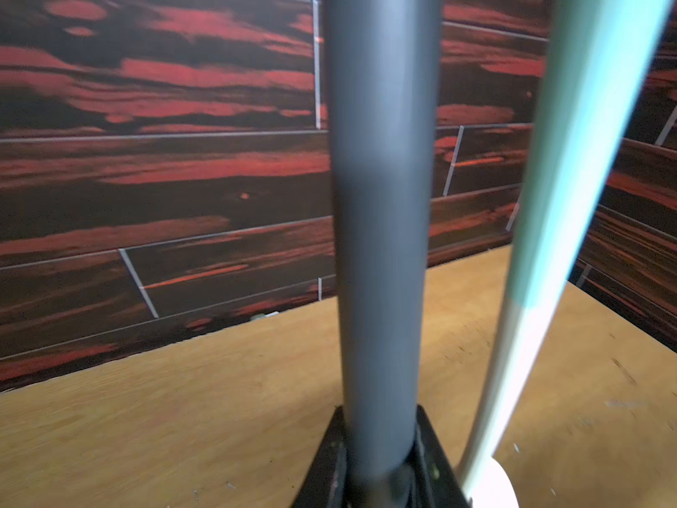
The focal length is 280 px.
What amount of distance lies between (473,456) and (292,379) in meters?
0.327

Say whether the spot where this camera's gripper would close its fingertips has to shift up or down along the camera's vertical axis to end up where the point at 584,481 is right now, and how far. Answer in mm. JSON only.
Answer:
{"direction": "down", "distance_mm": 174}

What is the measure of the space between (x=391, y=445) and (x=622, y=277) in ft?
2.130

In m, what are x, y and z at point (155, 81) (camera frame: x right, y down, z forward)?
(-0.160, -0.143, 0.278)

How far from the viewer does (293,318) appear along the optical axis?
0.453 metres

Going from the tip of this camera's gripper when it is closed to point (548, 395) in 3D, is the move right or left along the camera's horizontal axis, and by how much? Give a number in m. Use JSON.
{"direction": "right", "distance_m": 0.265}

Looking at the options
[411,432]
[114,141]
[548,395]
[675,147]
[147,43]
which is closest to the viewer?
[411,432]

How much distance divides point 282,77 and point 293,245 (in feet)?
0.644

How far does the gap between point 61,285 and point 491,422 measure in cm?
43.3

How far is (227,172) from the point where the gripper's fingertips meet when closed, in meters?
0.309

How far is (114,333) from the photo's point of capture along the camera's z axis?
399 millimetres

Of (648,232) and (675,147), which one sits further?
(648,232)

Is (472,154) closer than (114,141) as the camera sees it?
No

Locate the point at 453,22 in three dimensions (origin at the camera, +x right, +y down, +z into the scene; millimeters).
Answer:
(140, -263, 332)

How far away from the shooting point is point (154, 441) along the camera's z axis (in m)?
0.323

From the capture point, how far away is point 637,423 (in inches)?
12.11

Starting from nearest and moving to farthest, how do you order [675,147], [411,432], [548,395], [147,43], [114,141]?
[411,432] → [147,43] → [114,141] → [548,395] → [675,147]

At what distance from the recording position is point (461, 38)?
0.345 m

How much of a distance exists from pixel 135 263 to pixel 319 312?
0.791ft

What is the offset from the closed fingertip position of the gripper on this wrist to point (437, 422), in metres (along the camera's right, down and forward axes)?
(0.106, 0.135, 0.229)

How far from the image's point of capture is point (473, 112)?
40.7 centimetres

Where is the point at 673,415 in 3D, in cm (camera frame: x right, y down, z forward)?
(43.4, 19.6, 31.3)

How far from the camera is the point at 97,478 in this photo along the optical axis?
0.299 meters

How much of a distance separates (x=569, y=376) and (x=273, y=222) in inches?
17.86

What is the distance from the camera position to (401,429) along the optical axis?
6.5 centimetres

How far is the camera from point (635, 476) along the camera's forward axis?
10.51 inches

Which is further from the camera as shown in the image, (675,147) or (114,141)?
(675,147)
